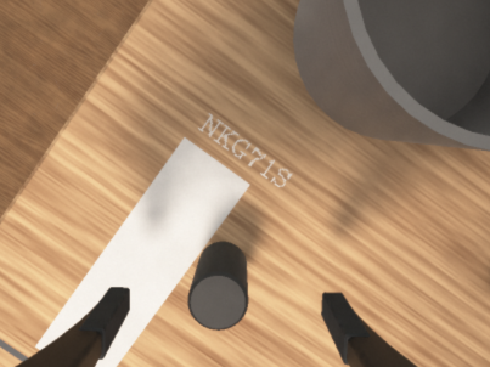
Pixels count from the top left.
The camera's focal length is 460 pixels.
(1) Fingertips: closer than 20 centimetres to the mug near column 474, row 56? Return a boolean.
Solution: true
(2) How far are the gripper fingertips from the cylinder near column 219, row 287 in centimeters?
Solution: 0.5 centimetres
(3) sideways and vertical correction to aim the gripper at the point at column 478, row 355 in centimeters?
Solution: right by 10.8 centimetres, down by 4.1 centimetres
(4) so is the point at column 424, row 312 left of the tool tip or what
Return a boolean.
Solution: false
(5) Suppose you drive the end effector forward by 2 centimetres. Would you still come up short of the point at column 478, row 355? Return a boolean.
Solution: true
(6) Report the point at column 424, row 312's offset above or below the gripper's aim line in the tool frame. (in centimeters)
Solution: down by 2.2 centimetres
